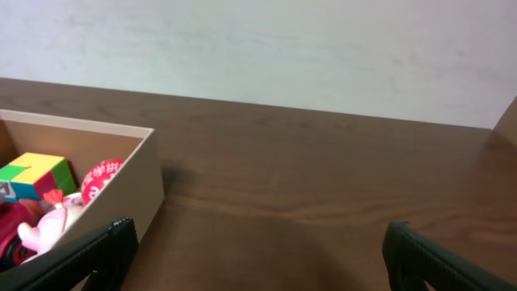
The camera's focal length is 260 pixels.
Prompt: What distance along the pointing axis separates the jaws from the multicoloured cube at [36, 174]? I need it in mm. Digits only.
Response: 170

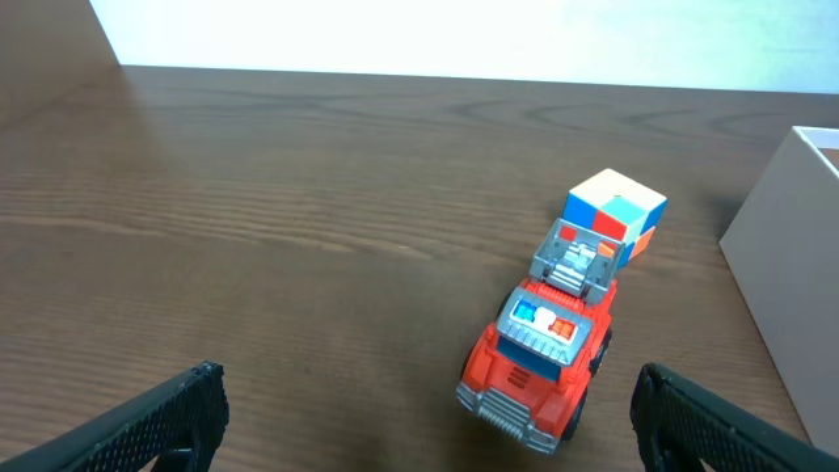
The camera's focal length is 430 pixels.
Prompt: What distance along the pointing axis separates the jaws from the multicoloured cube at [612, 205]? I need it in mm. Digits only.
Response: 203

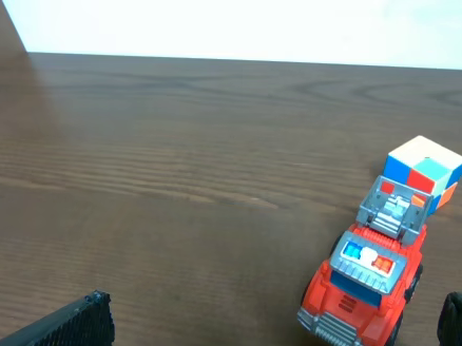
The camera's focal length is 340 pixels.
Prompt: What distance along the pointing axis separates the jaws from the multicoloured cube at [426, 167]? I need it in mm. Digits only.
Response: 200

